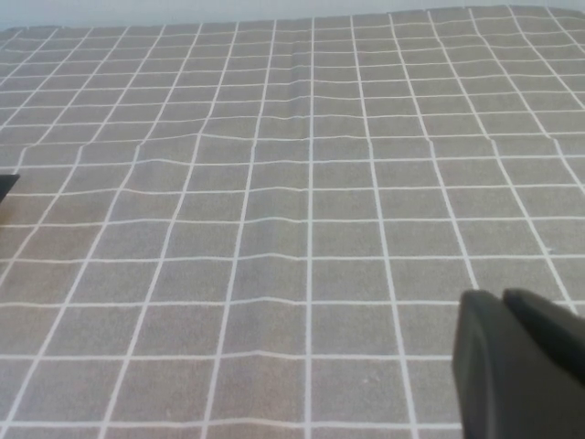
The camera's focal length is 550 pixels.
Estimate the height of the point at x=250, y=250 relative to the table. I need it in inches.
0.0

